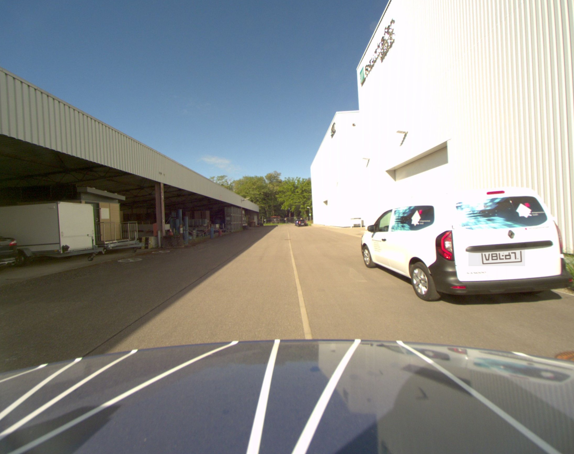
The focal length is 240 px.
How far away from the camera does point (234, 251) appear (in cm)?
1262

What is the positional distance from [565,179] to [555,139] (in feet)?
3.58

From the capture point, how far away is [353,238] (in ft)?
56.5

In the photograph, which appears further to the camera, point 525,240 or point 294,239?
point 294,239

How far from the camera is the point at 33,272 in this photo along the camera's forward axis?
7992 mm

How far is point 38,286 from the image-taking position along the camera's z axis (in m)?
6.26

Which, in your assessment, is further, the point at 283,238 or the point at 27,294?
the point at 283,238

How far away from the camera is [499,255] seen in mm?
3360

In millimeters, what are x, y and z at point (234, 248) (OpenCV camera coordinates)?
(-3158, 1263, 14142)

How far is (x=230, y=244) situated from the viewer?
1628 centimetres

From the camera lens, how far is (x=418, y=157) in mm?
12543

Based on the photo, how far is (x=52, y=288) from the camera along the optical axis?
606cm

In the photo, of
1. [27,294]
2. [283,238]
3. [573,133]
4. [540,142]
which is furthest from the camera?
[283,238]

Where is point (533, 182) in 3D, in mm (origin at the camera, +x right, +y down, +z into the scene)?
(6914, -1263, 6949)

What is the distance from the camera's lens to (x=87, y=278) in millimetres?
7092

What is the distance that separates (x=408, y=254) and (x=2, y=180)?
22155mm

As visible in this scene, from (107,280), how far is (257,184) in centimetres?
7152

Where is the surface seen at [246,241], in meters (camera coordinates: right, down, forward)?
(-3.17, 1.11, 18.31)

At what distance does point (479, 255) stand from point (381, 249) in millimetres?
2256

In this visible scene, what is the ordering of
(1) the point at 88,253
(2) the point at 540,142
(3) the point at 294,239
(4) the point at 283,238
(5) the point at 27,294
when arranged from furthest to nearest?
(4) the point at 283,238 > (3) the point at 294,239 > (1) the point at 88,253 > (2) the point at 540,142 > (5) the point at 27,294

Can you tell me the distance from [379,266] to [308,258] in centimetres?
466

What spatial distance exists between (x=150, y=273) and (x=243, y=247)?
23.2 feet

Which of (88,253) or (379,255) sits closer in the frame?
(379,255)
